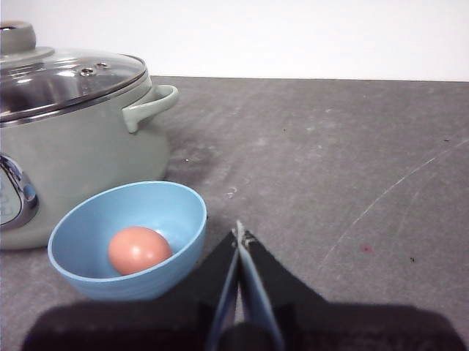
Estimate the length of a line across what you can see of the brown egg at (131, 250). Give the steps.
Physical size ~ 4.6 cm
Endpoints: (109, 261), (162, 236)
Size in pixels = sqrt((162 - 109)**2 + (261 - 236)**2) = 59 px
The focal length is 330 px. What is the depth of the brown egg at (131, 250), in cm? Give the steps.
Depth = focal length * physical size / size in pixels = 330 * 4.6 / 59 = 25.7 cm
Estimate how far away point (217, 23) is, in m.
0.786
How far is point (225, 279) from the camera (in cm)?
9.1
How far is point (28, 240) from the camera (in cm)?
29.7
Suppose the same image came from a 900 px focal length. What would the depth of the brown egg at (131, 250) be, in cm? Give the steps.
Depth = focal length * physical size / size in pixels = 900 * 4.6 / 59 = 70.2 cm
